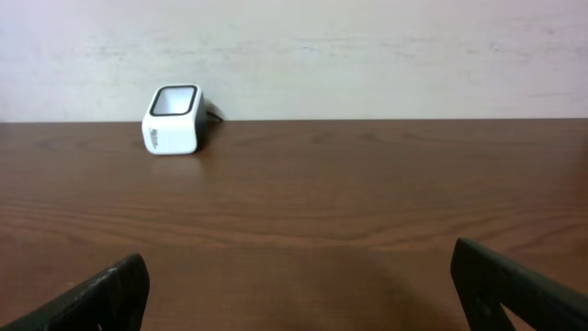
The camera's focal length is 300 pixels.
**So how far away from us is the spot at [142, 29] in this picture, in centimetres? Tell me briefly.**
Relative to the camera, the spot at [142, 29] sits at a depth of 54.4 cm.

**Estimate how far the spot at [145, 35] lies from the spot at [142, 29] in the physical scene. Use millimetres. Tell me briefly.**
The distance from the spot at [142, 29] to the spot at [145, 35] is 10 mm.

